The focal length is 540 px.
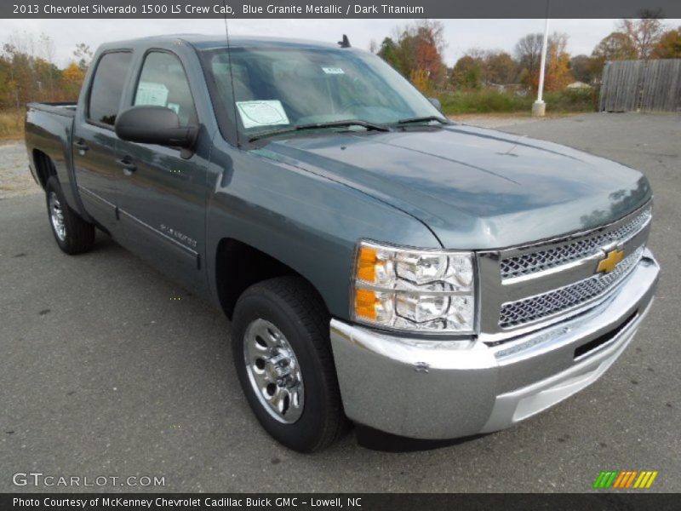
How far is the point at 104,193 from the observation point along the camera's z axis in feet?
12.4

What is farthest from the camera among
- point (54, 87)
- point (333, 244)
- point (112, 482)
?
point (54, 87)

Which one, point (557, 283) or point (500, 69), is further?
point (500, 69)

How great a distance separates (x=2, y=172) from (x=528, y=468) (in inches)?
413

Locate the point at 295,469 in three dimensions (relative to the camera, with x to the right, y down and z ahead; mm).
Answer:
(-194, 931, 2355)

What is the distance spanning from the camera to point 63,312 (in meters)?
3.91

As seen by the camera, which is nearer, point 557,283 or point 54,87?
point 557,283

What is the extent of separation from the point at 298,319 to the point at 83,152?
2.78 metres

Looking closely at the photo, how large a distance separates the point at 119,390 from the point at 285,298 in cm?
134

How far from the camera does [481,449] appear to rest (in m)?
2.47

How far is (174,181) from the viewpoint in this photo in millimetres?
2852

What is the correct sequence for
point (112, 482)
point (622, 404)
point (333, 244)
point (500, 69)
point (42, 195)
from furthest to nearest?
point (500, 69) → point (42, 195) → point (622, 404) → point (112, 482) → point (333, 244)

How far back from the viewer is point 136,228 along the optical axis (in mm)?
3422

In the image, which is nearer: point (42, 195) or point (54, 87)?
point (42, 195)

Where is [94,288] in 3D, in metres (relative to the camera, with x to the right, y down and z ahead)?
(-1.97, 0.26, 4.34)

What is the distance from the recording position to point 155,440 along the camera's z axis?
2531 millimetres

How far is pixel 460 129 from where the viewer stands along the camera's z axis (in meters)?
3.26

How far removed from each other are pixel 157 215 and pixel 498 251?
2.04 meters

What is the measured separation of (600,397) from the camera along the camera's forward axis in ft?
9.27

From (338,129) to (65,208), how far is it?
3093 millimetres

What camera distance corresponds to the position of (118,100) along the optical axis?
370 cm

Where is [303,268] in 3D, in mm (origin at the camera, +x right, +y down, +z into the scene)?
(-143, 51, 2088)

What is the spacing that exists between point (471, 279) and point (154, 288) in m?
3.17
